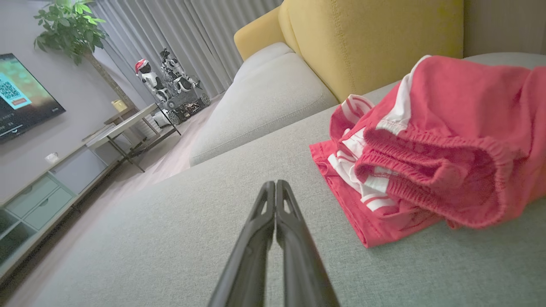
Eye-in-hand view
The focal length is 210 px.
Give me the range from the camera to point [100, 209]. Round it. around 1.8 m
From where this photo was taken, how far away is point [105, 84]? Round it. around 3.1 m
From this vantage point, how far off is point [48, 49]? Round it. around 2.4 m
How far off is point [431, 224] from whoever took this picture? Round it. around 0.2 m
I'm trying to figure out if point [276, 158] or point [168, 149] is closer to the camera. Which? point [276, 158]
